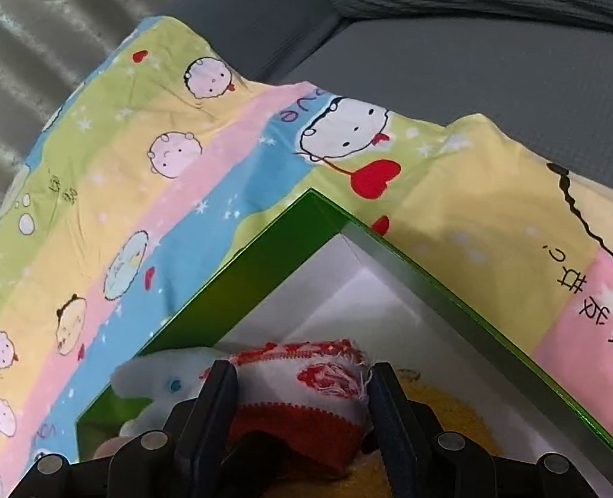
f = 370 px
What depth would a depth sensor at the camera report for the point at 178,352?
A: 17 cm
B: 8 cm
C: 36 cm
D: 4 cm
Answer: A
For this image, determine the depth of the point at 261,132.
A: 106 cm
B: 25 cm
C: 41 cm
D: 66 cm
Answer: C
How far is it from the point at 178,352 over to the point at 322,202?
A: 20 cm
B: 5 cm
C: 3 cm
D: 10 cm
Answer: D
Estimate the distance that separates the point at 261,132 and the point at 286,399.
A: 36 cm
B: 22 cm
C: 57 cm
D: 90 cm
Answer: A
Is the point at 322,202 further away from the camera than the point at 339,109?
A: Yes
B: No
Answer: B
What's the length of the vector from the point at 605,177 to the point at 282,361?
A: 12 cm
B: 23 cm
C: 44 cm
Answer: B
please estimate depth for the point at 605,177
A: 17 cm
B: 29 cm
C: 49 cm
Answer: A
